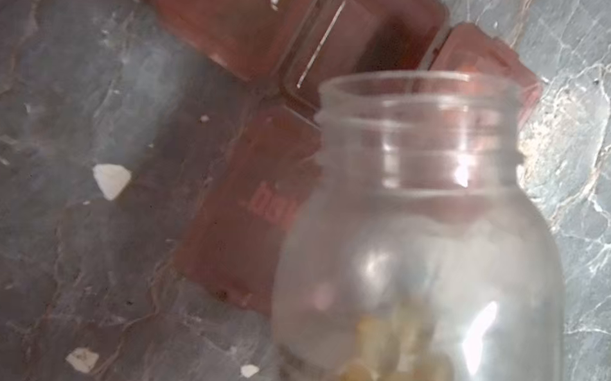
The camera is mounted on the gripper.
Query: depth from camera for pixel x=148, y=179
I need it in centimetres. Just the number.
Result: 13.0
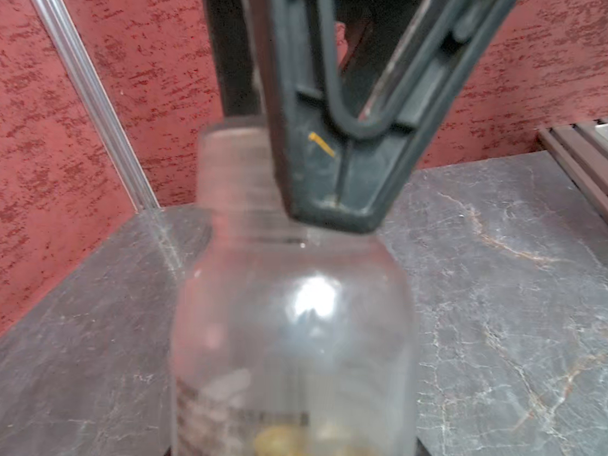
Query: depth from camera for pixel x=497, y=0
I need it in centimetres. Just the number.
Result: 5.7
